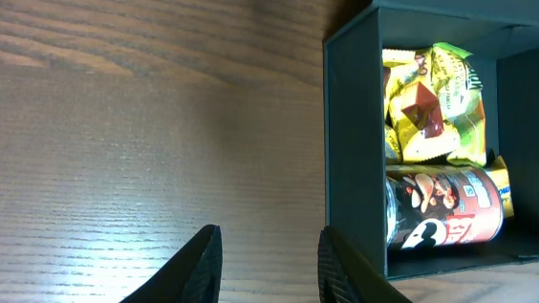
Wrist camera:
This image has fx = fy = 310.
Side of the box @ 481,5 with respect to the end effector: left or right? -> right
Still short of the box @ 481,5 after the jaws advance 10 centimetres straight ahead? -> yes
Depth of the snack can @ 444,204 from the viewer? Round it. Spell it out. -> twenty-two centimetres
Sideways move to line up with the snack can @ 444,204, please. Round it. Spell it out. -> right: thirteen centimetres
